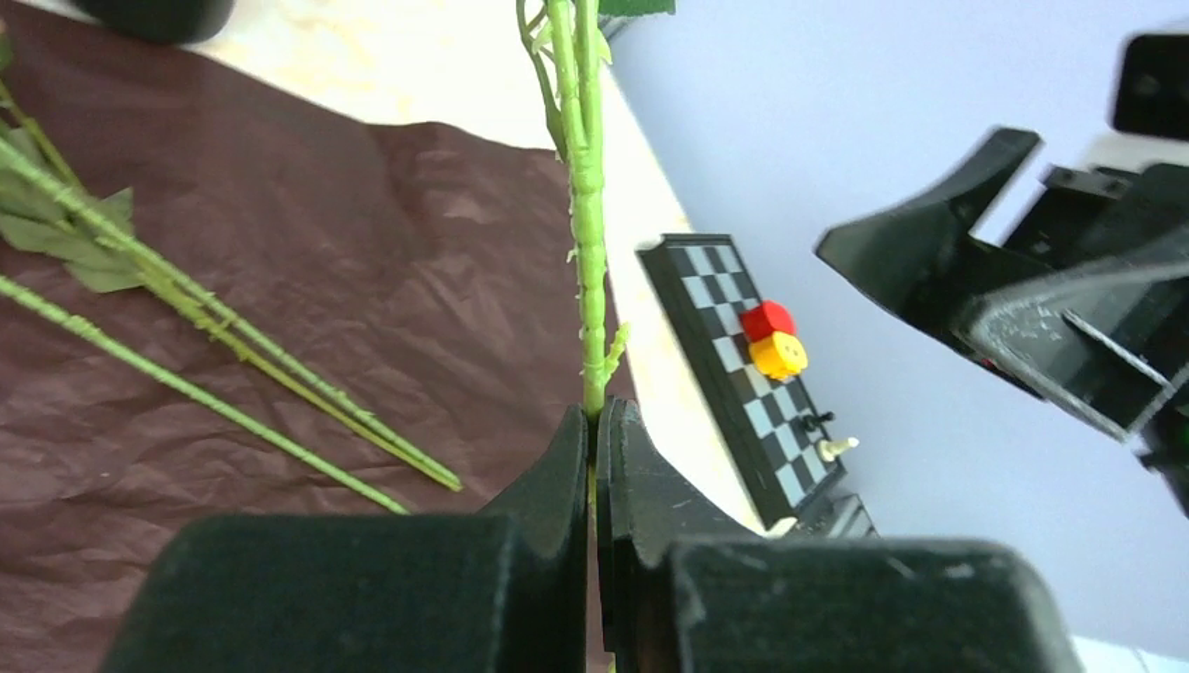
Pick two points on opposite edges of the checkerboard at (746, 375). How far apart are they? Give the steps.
Physical size ≈ 31.3 cm
Opposite edges: (680, 234), (809, 508)
Size in pixels = √((809 − 680)² + (508 − 234)²) = 303 px
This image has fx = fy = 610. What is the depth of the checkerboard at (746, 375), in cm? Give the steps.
Distance = focal length × physical size ÷ size in pixels = 610 × 31.3 ÷ 303 = 63.0 cm
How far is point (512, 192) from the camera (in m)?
0.50
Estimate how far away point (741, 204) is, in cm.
79.2
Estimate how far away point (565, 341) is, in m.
0.49
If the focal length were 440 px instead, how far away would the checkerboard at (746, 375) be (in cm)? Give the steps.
Distance = focal length × physical size ÷ size in pixels = 440 × 31.3 ÷ 303 = 45.5 cm
